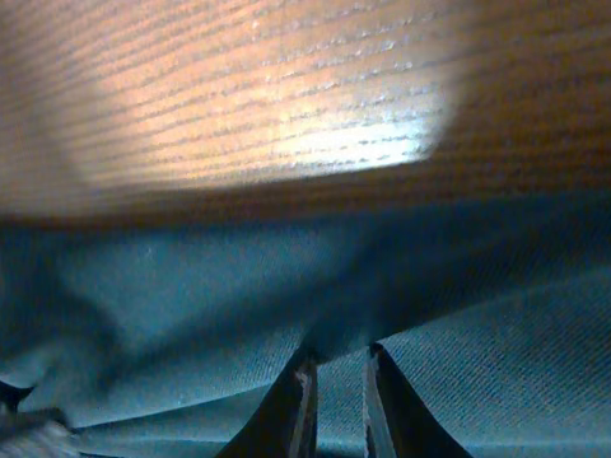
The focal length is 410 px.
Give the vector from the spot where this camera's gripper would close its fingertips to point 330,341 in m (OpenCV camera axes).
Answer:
(0.000, -0.003, 0.020)

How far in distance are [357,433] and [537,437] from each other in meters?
0.049

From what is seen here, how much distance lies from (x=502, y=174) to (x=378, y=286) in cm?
4.1

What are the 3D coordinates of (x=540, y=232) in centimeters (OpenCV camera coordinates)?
(5.2, 0.1, 8.8)

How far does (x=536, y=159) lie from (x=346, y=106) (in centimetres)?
4.7

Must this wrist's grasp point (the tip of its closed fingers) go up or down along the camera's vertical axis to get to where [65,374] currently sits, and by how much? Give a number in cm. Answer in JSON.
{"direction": "down", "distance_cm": 3.1}

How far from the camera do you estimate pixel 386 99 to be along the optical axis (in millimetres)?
100

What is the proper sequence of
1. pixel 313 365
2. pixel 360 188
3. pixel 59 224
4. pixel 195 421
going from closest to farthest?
pixel 313 365, pixel 360 188, pixel 195 421, pixel 59 224

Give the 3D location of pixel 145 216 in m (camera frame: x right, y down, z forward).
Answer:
(-0.060, -0.005, 0.161)

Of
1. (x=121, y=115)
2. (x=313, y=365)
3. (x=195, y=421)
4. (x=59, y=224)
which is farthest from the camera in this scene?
(x=59, y=224)

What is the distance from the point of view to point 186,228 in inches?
5.95

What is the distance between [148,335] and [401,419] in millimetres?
127

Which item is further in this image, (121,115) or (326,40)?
(121,115)

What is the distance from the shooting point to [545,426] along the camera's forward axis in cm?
9.6

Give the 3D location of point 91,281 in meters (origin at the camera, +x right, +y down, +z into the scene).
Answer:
(-0.089, 0.022, 0.178)

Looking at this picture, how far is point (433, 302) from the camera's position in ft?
0.324

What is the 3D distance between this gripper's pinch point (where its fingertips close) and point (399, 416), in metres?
0.032

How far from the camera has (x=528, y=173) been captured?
0.091m

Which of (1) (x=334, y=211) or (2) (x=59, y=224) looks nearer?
(1) (x=334, y=211)

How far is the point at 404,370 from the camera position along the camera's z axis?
105mm

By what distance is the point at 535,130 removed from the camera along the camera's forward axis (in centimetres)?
8.7

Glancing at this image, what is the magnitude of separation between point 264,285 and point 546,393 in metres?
0.081

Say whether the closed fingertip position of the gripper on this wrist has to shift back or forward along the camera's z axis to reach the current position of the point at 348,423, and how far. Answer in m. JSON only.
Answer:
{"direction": "forward", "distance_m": 0.025}

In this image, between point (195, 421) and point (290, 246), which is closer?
point (290, 246)

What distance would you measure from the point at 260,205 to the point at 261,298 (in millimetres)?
29

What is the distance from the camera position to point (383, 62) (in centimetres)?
9.6

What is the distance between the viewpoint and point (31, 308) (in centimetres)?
19.9
